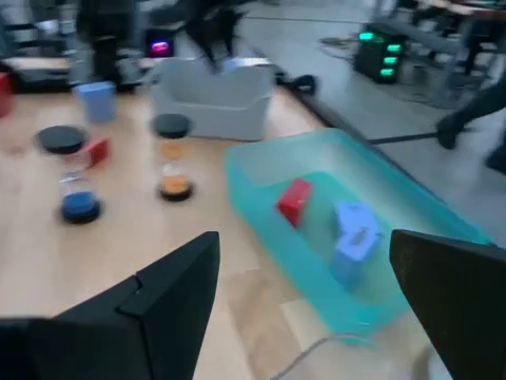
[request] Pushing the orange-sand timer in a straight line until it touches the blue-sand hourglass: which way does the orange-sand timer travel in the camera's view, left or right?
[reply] Left.
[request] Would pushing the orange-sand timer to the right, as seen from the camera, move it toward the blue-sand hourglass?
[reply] No.
